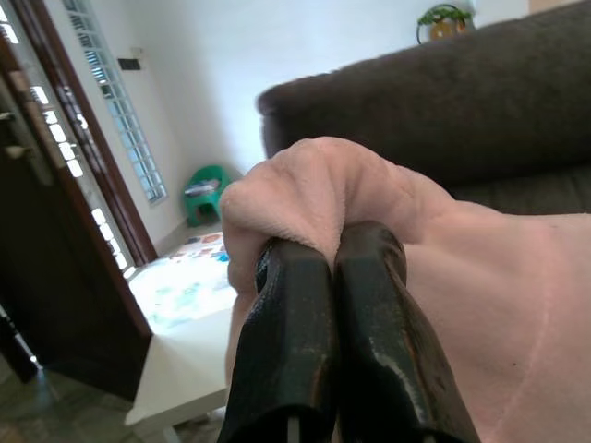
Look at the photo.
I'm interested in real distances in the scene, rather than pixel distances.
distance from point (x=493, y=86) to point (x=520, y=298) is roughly 48.0 centimeters
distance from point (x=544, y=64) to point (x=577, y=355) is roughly 51.7 centimeters
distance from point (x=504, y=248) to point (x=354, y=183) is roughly 5.0 centimeters
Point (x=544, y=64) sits 47.7 centimeters from the camera.
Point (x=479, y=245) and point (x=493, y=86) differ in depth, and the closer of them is point (x=479, y=245).
